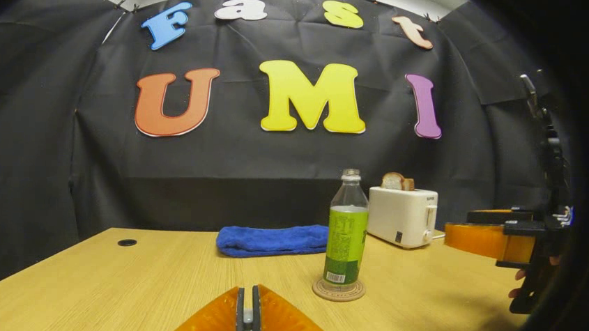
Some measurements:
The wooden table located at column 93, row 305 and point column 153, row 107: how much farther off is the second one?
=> Approximately 49.1 cm
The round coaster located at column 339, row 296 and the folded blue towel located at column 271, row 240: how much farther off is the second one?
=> Approximately 22.8 cm
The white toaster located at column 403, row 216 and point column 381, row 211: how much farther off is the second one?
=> Approximately 8.8 cm
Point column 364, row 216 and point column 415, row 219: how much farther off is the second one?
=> Approximately 17.1 cm
